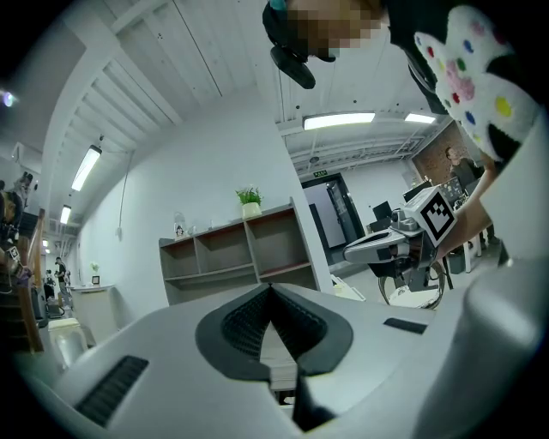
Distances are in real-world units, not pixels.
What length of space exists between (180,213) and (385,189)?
16.201ft

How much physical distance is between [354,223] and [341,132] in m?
2.432

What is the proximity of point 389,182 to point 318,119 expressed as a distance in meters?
3.671

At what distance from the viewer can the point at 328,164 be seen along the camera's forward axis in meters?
3.356

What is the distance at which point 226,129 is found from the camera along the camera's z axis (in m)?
0.969

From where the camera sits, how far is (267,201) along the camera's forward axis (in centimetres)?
78.6

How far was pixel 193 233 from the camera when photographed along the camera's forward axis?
2.234 ft

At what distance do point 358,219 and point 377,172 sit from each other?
5.856 ft

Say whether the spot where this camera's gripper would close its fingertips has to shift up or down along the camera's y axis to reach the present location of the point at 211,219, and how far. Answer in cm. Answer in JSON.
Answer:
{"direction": "up", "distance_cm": 5.5}

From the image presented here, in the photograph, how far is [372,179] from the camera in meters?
3.387

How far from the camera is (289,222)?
0.743m

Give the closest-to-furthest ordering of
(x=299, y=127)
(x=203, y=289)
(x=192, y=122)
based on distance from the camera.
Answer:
(x=203, y=289)
(x=192, y=122)
(x=299, y=127)

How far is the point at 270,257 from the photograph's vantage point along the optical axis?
0.717m

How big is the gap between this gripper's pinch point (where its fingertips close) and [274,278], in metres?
0.640

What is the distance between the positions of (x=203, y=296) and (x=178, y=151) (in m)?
1.298

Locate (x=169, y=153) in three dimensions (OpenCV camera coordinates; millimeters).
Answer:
(-1074, -697, 1032)

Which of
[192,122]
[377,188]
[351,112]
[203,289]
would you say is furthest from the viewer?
[377,188]

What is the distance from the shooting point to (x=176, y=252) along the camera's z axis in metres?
0.785

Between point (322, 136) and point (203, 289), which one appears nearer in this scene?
point (203, 289)

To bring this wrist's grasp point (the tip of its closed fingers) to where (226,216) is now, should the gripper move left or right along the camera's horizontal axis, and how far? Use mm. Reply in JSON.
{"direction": "left", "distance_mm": 312}

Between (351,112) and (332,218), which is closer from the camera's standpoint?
(351,112)

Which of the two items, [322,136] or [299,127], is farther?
[322,136]

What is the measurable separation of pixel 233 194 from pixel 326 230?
3760 mm

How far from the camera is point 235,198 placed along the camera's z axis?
81.5cm

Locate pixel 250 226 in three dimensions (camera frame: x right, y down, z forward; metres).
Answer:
(-0.126, 0.037, 0.711)

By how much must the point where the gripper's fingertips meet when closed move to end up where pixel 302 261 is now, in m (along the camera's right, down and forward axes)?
(0.142, 0.163, 0.532)

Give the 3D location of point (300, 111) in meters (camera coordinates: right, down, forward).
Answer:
(0.433, -1.731, 1.680)
